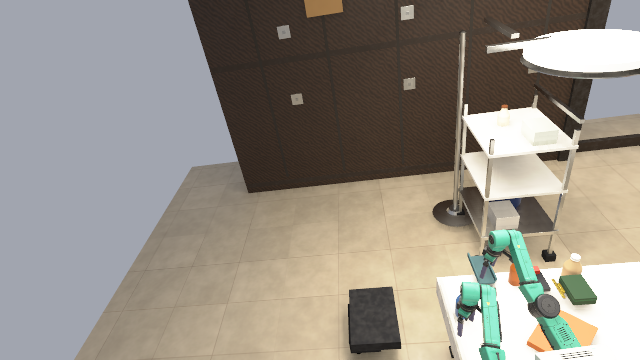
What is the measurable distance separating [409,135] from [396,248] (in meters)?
1.376

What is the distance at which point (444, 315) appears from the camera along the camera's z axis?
7.202ft

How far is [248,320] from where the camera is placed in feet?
10.513

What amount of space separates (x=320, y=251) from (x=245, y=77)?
1.971 m

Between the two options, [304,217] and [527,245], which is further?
[304,217]

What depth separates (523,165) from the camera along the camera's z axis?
320.1cm

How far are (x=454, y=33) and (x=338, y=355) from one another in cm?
309.1

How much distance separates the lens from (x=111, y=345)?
3208 millimetres

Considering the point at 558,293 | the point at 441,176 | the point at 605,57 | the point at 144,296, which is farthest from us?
the point at 441,176

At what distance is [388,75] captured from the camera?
3.960 m

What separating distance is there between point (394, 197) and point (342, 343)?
6.174 ft

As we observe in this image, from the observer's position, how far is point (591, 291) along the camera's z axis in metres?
1.980

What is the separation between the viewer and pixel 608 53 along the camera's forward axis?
196.0 centimetres

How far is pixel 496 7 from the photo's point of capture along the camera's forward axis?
3.572 meters

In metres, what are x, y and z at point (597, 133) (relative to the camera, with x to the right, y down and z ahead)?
(3.458, -0.579, 4.758)

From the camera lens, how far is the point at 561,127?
13.795ft

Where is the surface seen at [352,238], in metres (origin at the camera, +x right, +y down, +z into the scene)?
(0.328, 0.590, 3.849)

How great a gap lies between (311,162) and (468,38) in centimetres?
211.9

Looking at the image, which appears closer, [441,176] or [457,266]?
[457,266]

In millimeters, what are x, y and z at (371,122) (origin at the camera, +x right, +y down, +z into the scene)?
(574, -641, 4256)

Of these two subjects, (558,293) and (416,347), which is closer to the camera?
(558,293)

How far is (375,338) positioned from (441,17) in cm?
293.0

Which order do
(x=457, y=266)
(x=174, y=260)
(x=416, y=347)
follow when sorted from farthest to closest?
1. (x=174, y=260)
2. (x=457, y=266)
3. (x=416, y=347)
